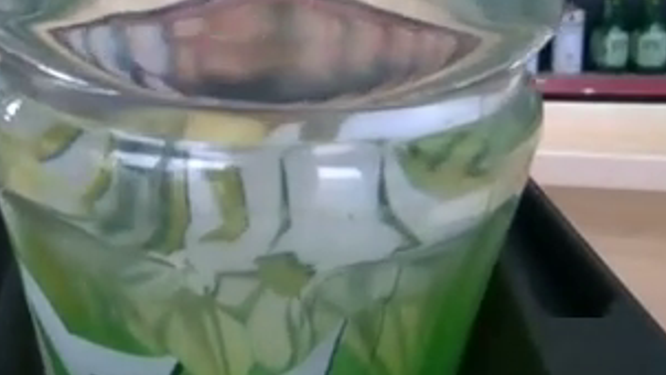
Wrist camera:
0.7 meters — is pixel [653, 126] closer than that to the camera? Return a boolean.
True
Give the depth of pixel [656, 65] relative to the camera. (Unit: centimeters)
182.1 centimeters.
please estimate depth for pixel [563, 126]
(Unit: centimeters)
47.7 centimeters.
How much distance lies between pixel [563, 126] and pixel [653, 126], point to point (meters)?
0.049 meters.
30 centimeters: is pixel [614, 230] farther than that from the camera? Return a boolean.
True
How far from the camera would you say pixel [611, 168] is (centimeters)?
42.0 centimeters.
